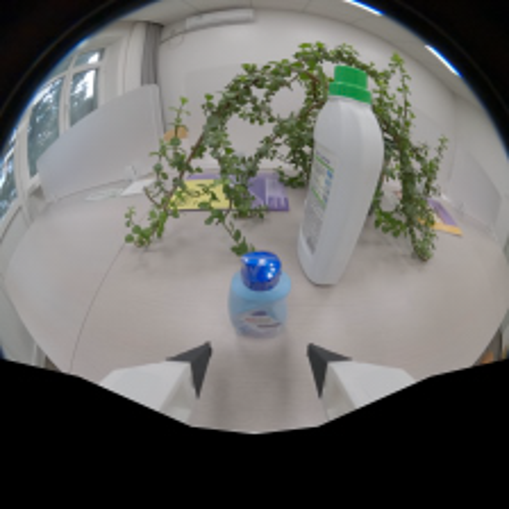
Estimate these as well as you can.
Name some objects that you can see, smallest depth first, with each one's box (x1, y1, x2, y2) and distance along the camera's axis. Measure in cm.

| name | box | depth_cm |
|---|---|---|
| white bottle | [298, 66, 384, 284] | 12.5 |
| blue bottle | [230, 252, 291, 339] | 14.4 |
| yellow and purple paper | [177, 173, 289, 211] | 41.9 |

